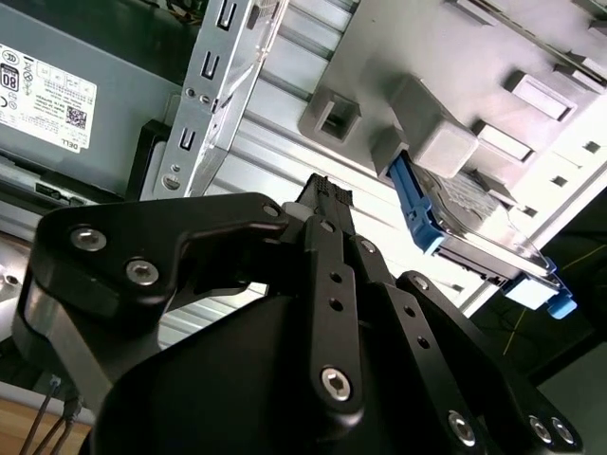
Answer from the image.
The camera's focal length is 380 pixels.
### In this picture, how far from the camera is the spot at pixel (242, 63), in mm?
The depth is 197 mm.

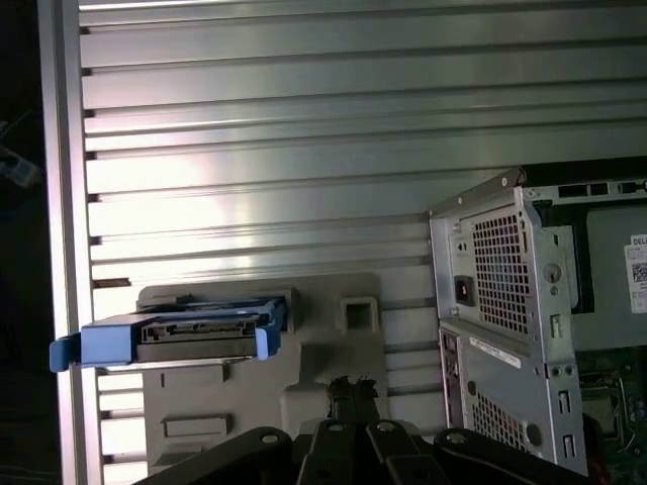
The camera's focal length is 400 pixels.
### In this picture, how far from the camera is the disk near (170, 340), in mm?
The depth is 212 mm.

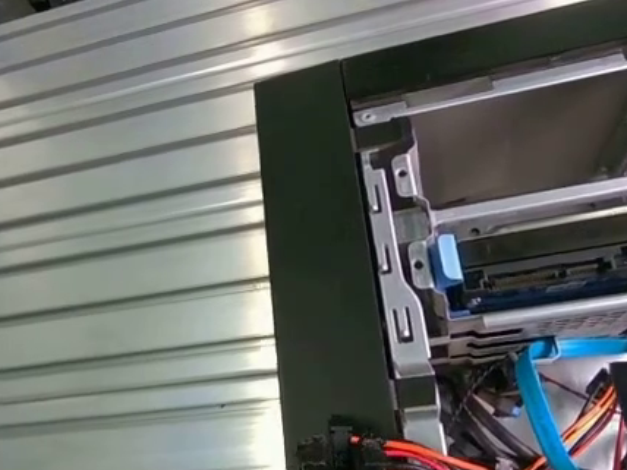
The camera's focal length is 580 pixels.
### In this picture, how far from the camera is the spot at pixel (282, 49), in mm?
The depth is 451 mm.

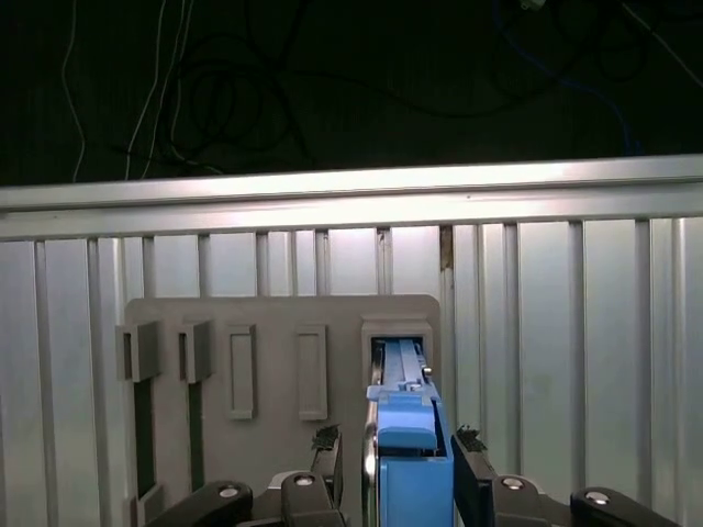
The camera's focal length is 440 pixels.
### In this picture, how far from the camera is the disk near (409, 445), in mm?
The depth is 120 mm.

